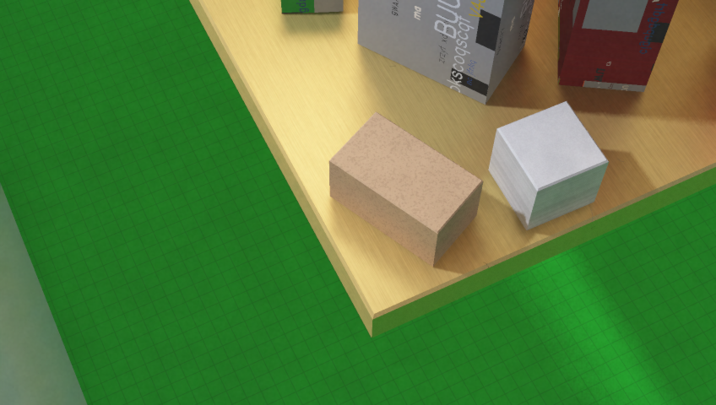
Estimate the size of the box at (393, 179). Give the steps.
Physical size ≈ 8.6 cm
Opposite edges: (344, 145), (465, 228)
Apparent size = √((465 - 344)² + (228 - 145)²) = 147 px
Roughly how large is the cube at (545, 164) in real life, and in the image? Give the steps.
Physical size ≈ 6.5 cm
Opposite edges: (498, 185), (595, 144)
Apparent size = √((595 - 498)² + (185 - 144)²) = 105 px
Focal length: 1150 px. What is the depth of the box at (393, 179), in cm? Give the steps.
Depth = focal length × physical size / apparent size = 1150 × 8.6 / 147 = 67.3 cm
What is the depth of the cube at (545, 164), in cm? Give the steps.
Depth = focal length × physical size / apparent size = 1150 × 6.5 / 105 = 71.2 cm
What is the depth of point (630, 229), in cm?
161.9
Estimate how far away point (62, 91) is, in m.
1.730
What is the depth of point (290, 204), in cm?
163.4
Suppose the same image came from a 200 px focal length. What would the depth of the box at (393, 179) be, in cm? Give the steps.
Depth = focal length × physical size / apparent size = 200 × 8.6 / 147 = 11.7 cm
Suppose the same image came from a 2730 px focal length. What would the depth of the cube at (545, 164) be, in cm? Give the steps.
Depth = focal length × physical size / apparent size = 2730 × 6.5 / 105 = 169.0 cm
